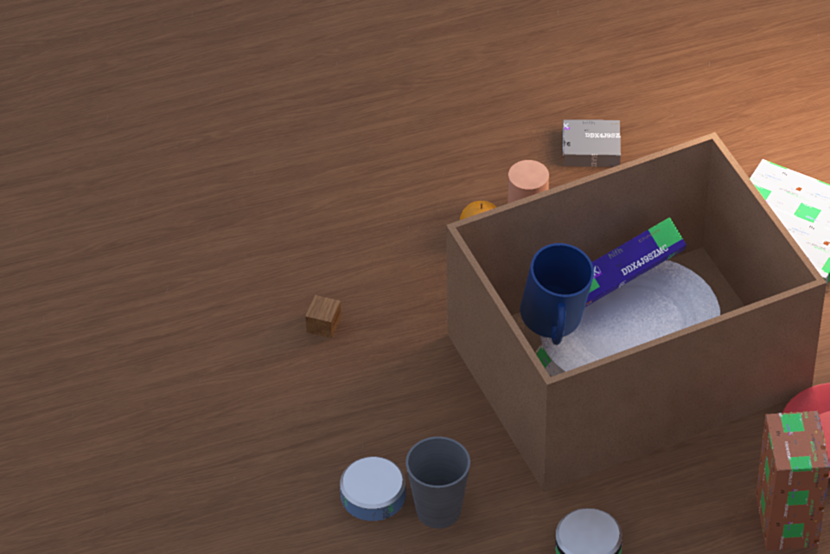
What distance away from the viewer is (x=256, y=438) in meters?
3.77

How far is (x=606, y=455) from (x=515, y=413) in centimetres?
13.1

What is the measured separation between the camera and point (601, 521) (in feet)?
11.91

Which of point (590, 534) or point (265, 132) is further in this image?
point (265, 132)

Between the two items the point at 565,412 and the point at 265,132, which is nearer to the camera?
the point at 565,412

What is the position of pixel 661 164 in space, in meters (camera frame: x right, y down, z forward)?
(0.332, -0.151, 3.816)

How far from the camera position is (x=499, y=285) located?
3.85 m

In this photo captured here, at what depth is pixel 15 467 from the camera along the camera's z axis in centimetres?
374.8

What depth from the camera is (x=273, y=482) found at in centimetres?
372.4

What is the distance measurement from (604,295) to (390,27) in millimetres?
695

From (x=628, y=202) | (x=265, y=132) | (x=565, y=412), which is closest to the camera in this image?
(x=565, y=412)

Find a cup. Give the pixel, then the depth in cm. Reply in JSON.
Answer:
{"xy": [438, 479], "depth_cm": 368.7}

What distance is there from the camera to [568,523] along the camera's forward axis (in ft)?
11.90

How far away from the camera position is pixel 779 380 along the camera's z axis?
3.76 m

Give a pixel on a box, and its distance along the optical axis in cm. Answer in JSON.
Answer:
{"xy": [792, 480], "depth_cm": 353.0}

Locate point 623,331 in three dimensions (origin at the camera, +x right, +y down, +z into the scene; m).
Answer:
(0.278, 0.072, 3.784)

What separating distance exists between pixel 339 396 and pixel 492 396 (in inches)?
8.18

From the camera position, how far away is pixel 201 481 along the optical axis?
12.226 feet

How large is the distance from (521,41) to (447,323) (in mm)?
589
